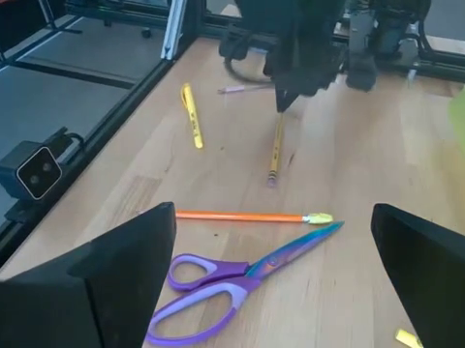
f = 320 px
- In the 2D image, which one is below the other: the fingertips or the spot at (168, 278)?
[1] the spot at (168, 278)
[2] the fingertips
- [1] the spot at (168, 278)
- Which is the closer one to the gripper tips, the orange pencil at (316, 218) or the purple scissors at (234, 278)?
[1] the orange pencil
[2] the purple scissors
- [2] the purple scissors
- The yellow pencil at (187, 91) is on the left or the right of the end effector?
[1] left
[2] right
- [1] left
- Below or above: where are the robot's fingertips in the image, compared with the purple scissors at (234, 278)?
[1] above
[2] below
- [1] above
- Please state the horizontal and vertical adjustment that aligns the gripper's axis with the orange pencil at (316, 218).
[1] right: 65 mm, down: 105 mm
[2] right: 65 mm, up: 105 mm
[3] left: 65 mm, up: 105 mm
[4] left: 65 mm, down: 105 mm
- [1] right: 65 mm, down: 105 mm
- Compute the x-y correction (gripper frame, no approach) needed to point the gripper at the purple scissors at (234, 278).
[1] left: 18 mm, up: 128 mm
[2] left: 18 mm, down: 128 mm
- [2] left: 18 mm, down: 128 mm
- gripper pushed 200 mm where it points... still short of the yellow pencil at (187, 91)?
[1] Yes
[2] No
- [1] Yes
